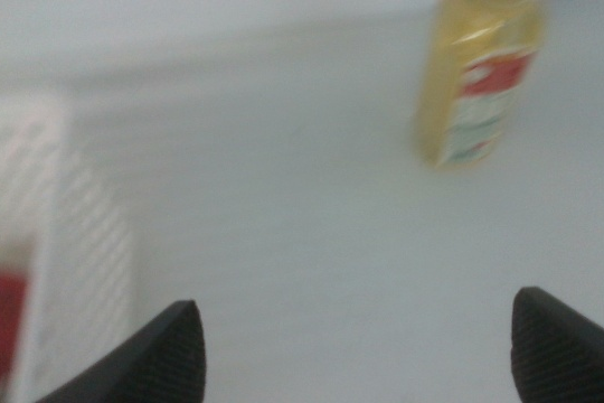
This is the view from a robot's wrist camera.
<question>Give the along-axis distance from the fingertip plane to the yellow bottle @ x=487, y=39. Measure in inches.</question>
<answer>8.5 inches from the fingertips.</answer>
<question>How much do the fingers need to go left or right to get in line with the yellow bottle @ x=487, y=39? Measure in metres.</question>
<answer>Close to 0.080 metres to the right.</answer>
